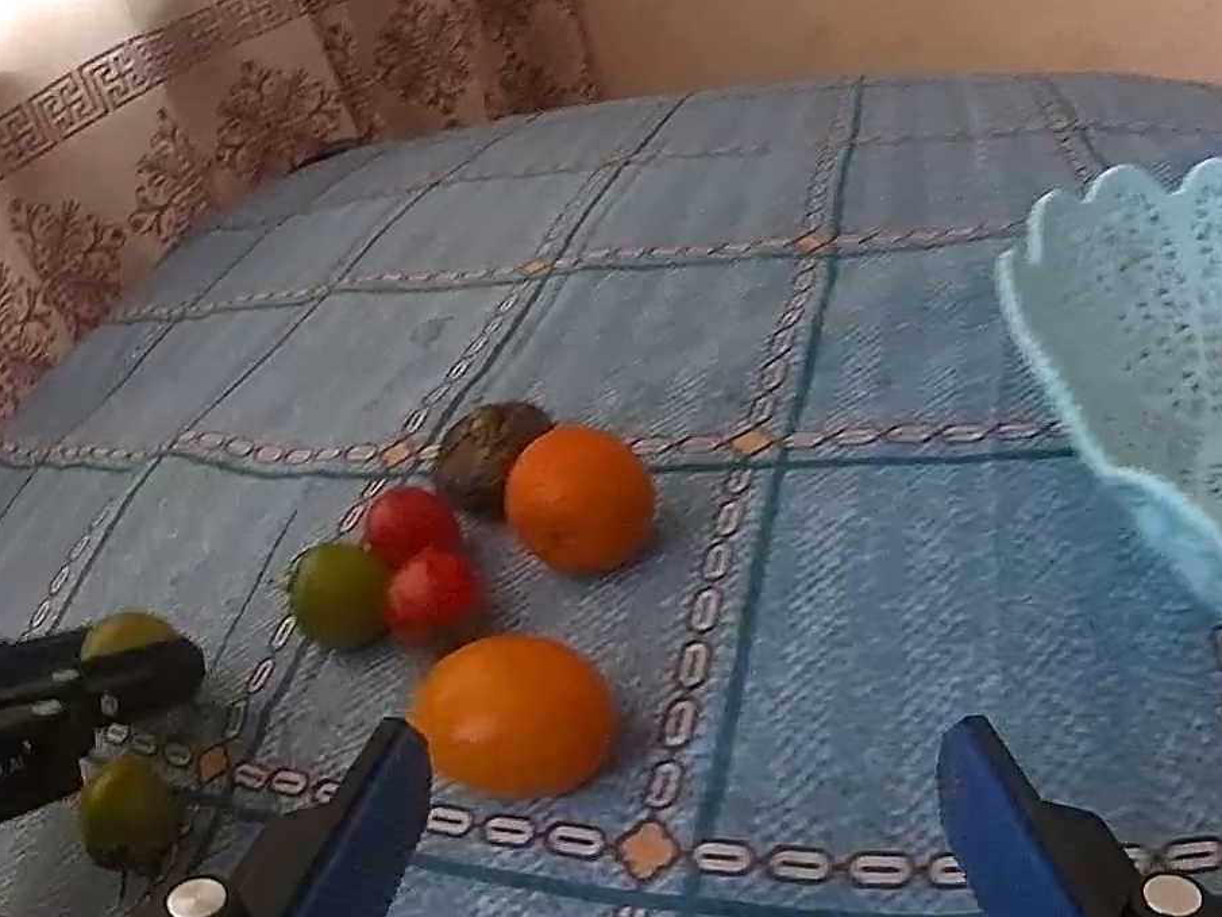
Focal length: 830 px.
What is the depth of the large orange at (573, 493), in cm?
20.8
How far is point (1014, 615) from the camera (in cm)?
17.9
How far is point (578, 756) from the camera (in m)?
0.16
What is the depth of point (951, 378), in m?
0.24
